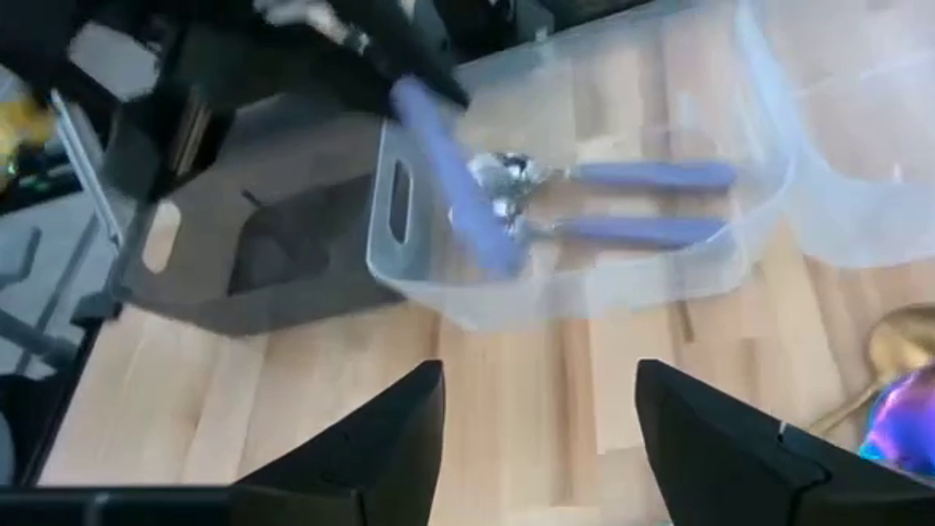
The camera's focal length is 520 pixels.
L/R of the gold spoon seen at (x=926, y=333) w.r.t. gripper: Right.
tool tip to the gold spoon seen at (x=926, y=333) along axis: 0.098 meters.
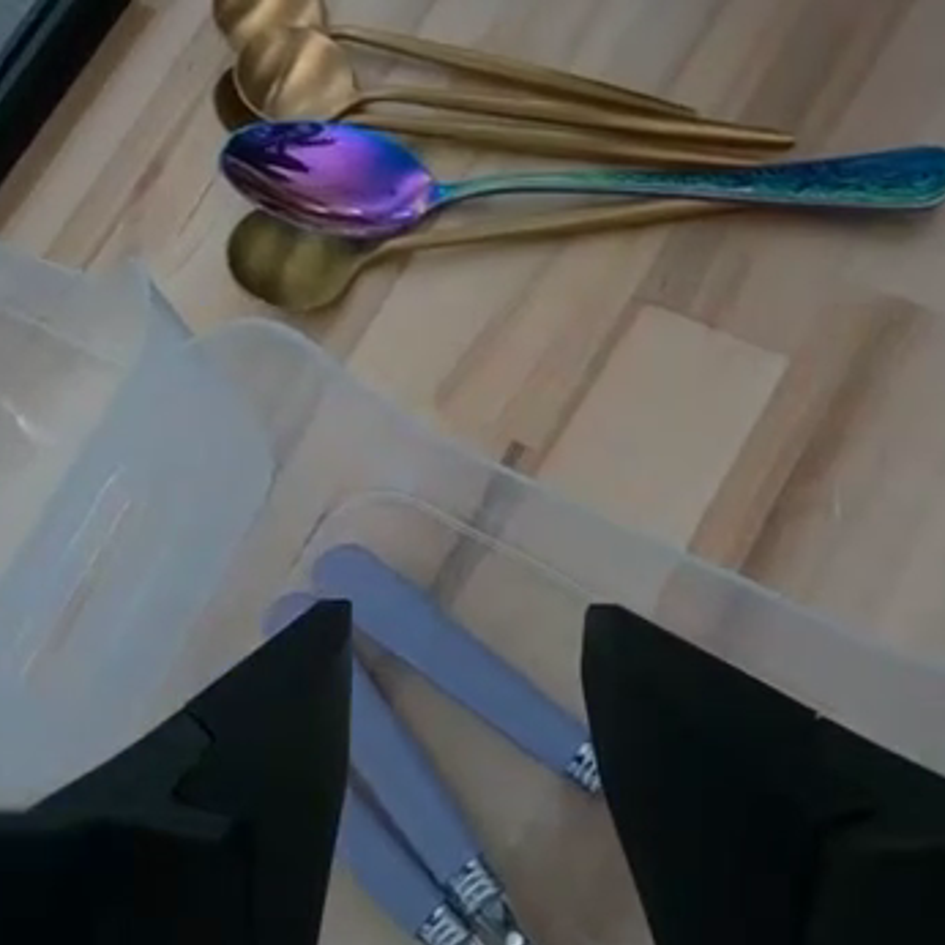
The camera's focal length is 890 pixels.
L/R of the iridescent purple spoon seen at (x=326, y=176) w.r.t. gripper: Left.
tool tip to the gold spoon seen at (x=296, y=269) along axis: 0.182 meters.
